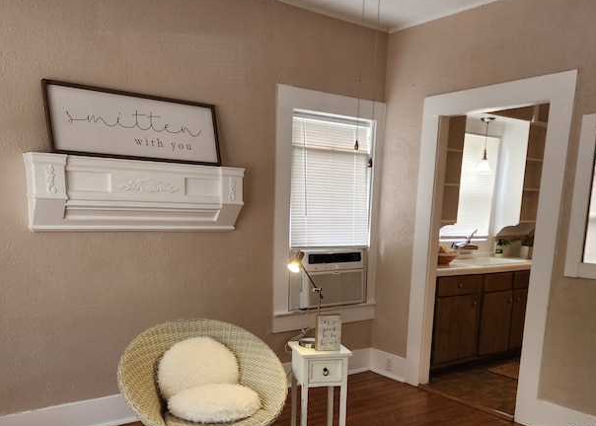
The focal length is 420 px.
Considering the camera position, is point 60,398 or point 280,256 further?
point 280,256

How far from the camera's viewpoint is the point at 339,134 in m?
3.20

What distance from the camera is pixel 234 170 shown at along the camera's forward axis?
2.57 metres

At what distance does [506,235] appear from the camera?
445 cm

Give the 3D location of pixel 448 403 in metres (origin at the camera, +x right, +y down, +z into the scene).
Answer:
(1.03, 1.31, 2.87)

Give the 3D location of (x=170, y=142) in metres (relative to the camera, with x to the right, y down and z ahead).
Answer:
(-0.74, -0.41, 2.42)

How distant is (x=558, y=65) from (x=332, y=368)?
2.11 m

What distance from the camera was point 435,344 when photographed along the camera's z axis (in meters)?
3.27

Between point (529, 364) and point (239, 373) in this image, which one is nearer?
point (239, 373)

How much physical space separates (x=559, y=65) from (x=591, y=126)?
0.40 metres

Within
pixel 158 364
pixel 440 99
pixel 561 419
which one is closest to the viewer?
pixel 158 364

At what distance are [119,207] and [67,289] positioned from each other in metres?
0.52

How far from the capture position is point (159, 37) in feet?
7.90

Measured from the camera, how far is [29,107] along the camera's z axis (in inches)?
82.6

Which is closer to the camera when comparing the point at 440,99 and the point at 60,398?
the point at 60,398

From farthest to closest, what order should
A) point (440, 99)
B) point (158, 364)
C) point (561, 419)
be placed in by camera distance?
1. point (440, 99)
2. point (561, 419)
3. point (158, 364)

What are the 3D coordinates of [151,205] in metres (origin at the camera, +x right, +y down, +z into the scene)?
(-0.82, -0.04, 2.34)

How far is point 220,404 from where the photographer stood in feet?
5.97

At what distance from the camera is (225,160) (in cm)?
267

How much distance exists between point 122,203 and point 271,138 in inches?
42.0

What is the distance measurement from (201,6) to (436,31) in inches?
64.2

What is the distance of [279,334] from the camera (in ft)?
9.85

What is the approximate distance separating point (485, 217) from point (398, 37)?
2.22 meters
